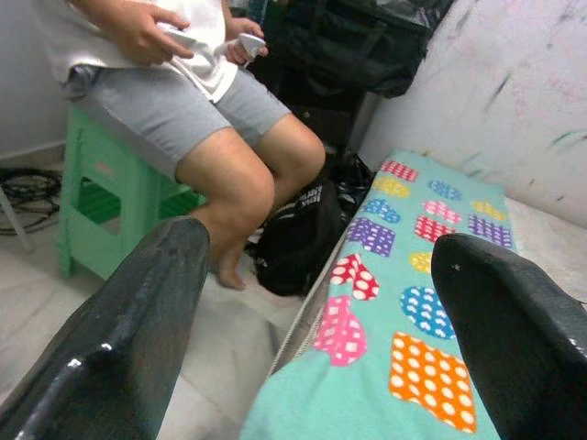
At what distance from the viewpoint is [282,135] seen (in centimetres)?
89.3

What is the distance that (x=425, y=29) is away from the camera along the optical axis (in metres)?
1.103

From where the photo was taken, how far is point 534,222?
1.310m

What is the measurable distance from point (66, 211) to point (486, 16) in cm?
147.7

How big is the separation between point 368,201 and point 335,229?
12.7 cm

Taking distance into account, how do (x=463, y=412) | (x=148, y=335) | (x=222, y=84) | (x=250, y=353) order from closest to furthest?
(x=148, y=335), (x=463, y=412), (x=222, y=84), (x=250, y=353)

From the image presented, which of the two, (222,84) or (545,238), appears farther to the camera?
(545,238)

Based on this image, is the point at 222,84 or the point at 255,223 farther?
the point at 222,84

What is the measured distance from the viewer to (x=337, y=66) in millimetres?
1158

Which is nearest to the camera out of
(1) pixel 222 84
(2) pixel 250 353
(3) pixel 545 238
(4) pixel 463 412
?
(4) pixel 463 412

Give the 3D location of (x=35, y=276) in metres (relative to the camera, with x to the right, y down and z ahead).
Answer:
(-0.745, 0.163, 1.065)

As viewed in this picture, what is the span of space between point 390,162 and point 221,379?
910mm

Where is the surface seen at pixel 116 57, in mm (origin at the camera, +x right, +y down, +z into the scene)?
(-318, -290, 663)

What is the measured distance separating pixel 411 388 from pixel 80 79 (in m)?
0.771

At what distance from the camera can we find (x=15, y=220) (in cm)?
109.2

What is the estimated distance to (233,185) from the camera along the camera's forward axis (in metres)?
0.689

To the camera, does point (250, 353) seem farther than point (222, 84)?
Yes

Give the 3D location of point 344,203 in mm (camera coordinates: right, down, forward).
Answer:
(153, -52, 1178)

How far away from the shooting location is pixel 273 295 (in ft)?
4.121

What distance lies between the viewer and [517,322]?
0.068m

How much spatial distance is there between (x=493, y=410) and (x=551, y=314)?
0.088 ft

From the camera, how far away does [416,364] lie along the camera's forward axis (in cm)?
60.5

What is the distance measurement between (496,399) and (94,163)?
3.179ft
